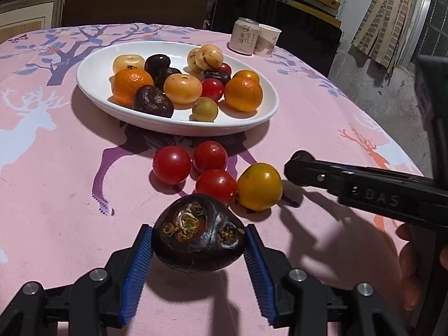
Q1. Looking at this image, is the wrinkled dark fruit seen at column 199, row 244 too wide for a gripper whose fingers open to 7 cm? Yes or no?
A1. no

Q2. In this wrist-camera image, is the red tomatoes seen at column 172, row 166 farther from the camera than the wrinkled dark fruit seen at column 199, row 244 or closer to it?
A2. farther

Q3. Ignoring left and right, is the wrinkled dark fruit seen at column 199, row 244 up or down from the red tomatoes seen at column 172, row 166 in the picture?
A3. down

